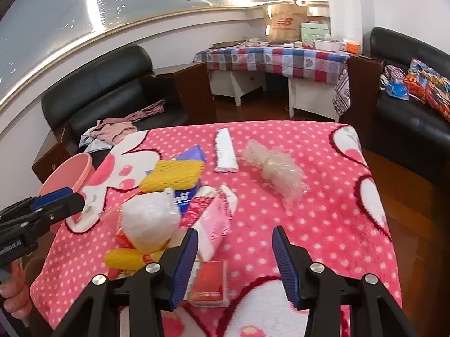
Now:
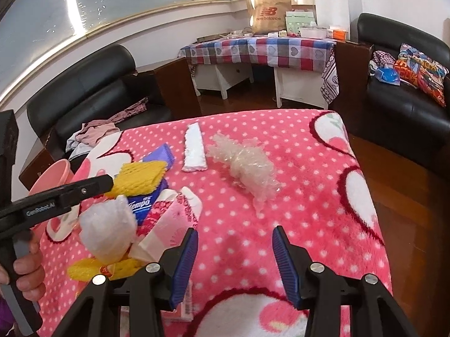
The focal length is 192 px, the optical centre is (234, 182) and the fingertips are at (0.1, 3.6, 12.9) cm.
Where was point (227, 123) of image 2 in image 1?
[255, 130]
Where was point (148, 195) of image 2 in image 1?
[187, 190]
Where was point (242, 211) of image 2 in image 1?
[273, 209]
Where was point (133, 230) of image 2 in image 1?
[177, 221]
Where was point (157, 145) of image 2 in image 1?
[186, 146]
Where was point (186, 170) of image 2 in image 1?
[218, 171]
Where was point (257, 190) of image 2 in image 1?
[287, 191]
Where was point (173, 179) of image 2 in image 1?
[205, 178]
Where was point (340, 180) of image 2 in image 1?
[356, 186]
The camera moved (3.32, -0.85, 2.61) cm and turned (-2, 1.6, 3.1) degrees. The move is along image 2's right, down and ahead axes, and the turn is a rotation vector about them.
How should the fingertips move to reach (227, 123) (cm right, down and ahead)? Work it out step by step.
Match in image 1: (255, 130)
Lens distortion: small
Without the rotation = (255, 130) rotated by (2, -1.6, -3.1) degrees = (247, 122)
Parallax in x = 247 - 227 = 20 px
Pixels from centre = 247 - 234 = 13 px
Depth = (focal length * move right - pixels from centre * move ahead) / parallax = (192 * 3.32 - 13 * 2.61) / 20 = (637.44 - 33.93) / 20 = 603.51 / 20 = 30.2 cm
Right of the camera: about -1.2 cm
Down from the camera: about -9.5 cm
Offset = (right, down, depth) - fingertips = (-1.2, -9.5, 30.2) - (0.1, 3.6, 12.9) = (-1.3, -13.1, 17.3) cm
Is that point where the fingertips would close? no
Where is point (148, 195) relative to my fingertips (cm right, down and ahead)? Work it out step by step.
Match in image 1: (187, 190)
Lens distortion: too large to triangulate
Depth: about 20.7 cm
Right of the camera: about -10.0 cm
Down from the camera: about 1.5 cm
Offset = (right, down, depth) - fingertips = (-10.0, 1.5, 20.7) - (0.1, 3.6, 12.9) = (-10.1, -2.1, 7.8) cm
Is that point where the fingertips would close? no
